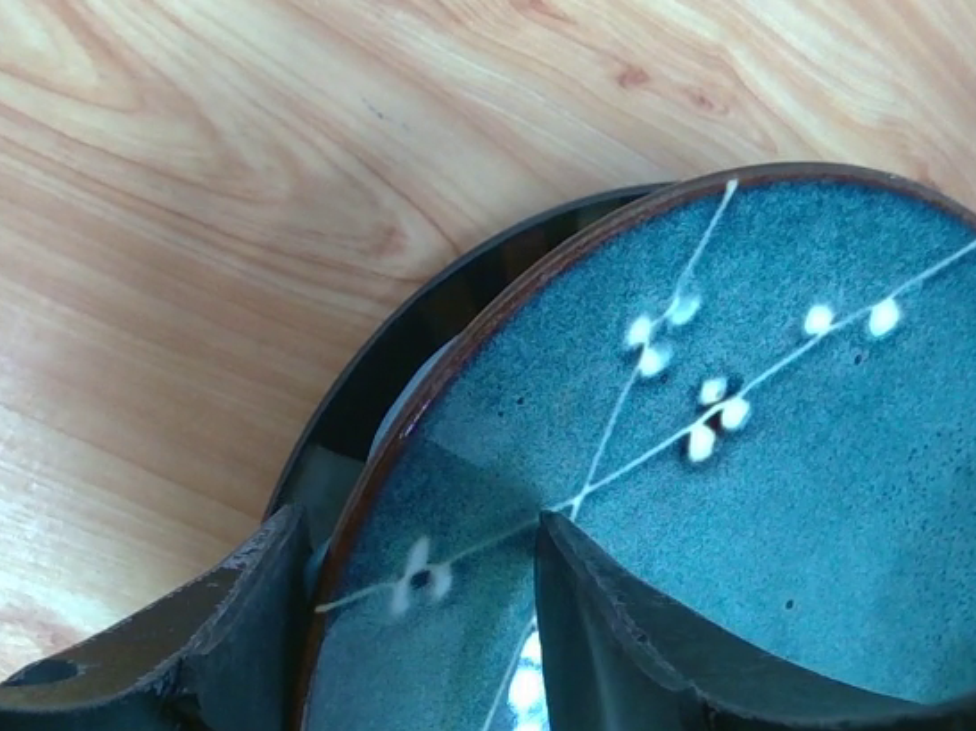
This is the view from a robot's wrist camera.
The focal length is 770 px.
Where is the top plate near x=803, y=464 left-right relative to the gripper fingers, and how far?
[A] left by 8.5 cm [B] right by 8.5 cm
B
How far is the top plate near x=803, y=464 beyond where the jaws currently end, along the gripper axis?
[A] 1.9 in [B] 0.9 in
B
